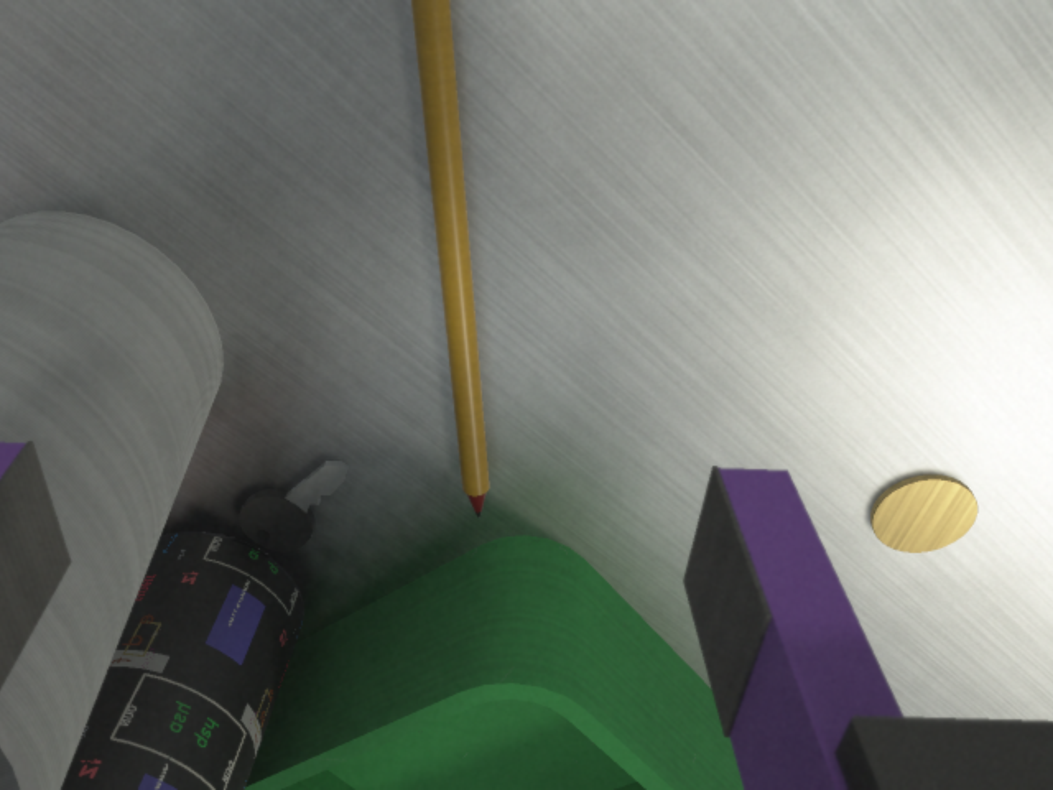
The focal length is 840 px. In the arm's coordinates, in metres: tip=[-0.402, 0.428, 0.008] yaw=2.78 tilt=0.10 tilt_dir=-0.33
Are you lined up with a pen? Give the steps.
Pen: pixel (451, 236)
Where the gripper would land: (456, 253)
Gap right in the image ≈ -0.001 m
Gap up in the image ≈ 0.004 m
Image right, in the arm's axes = (cos(yaw), sin(yaw)) = (cos(2.78), sin(2.78)) = (-0.935, 0.354)
Image up, in the arm's axes = (-sin(yaw), cos(yaw)) = (-0.354, -0.935)
Move = gap right × image right + gap up × image up = -0.001 × (-0.935, 0.354) + 0.004 × (-0.354, -0.935) = (0.000, -0.004) m
Target = tip + move = (-0.402, 0.428) + (0.000, -0.004) = (-0.402, 0.424) m
Distance to move = √(0.000² + (-0.004)²) = 0.004 m
Lined up (within 0.02 m)? 0.004 < 0.02, so yes
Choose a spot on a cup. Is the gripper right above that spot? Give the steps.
Cup: pixel (12, 367)
Where the gripper would land: (456, 253)
Gap right in the image ≈ -0.066 m
Gap up in the image ≈ -0.001 m
Image right, in the arm's axes = (cos(yaw), sin(yaw)) = (cos(2.78), sin(2.78)) = (-0.935, 0.354)
Image up, in the arm's axes = (-sin(yaw), cos(yaw)) = (-0.354, -0.935)
Move = gap right × image right + gap up × image up = -0.066 × (-0.935, 0.354) + (-0.001) × (-0.354, -0.935) = (0.062, -0.022) m
Target = tip + move = (-0.402, 0.428) + (0.062, -0.022) = (-0.340, 0.406) m
Distance to move = √(0.062² + (-0.022)²) = 0.066 m
Lined up (within 0.02 m)? 0.066 ≥ 0.02, so no
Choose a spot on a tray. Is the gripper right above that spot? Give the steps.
Tray: pixel (486, 650)
Where the gripper would land: (456, 253)
Gap right in the image ≈ 0.013 m
Gap up in the image ≈ -0.087 m
Image right, in the arm's axes = (cos(yaw), sin(yaw)) = (cos(2.78), sin(2.78)) = (-0.935, 0.354)
Image up, in the arm's axes = (-sin(yaw), cos(yaw)) = (-0.354, -0.935)
Move = gap right × image right + gap up × image up = 0.013 × (-0.935, 0.354) + (-0.087) × (-0.354, -0.935) = (0.019, 0.086) m
Target = tip + move = (-0.402, 0.428) + (0.019, 0.086) = (-0.383, 0.514) m
Distance to move = √(0.019² + 0.086²) = 0.088 m
Lined up (within 0.02 m)? 0.088 ≥ 0.02, so no
